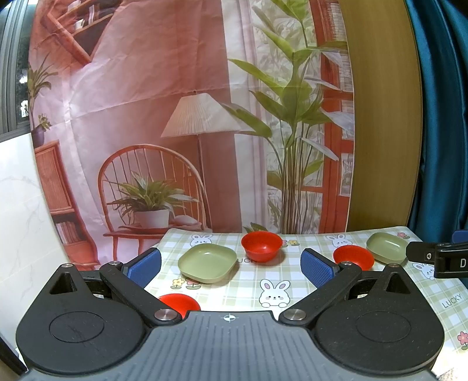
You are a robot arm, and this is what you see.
<question>Looking at the gripper camera image, is the red bowl at x=262, y=246 wider than 24 cm?</question>
<answer>No</answer>
<question>From the green plate at x=205, y=262 to the red bowl at x=262, y=246: what is the 3D move in camera-relative left/right, up/down and forward/back? [cm] Count right and down and forward as positive.</question>
<answer>(+17.1, -3.4, +5.8)</answer>
